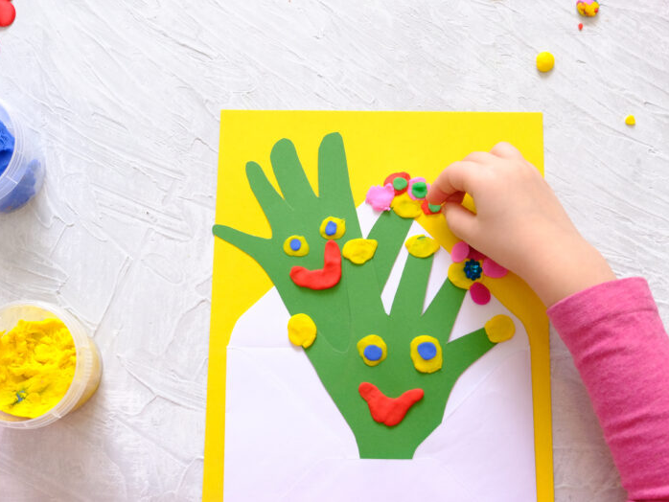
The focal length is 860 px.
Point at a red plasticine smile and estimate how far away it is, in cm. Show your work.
Location: (388, 404)
Edge pixels: (357, 392), (412, 406)
Size in pixels = √((412 - 357)² + (406 - 392)²) = 57 px
Physical size ≈ 2.4 cm
Distance from the camera = focal length × physical size / size in pixels = 860 × 2.4 / 57 = 36.2 cm
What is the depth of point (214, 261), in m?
0.389
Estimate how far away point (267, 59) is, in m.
0.404
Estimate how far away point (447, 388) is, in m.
0.375
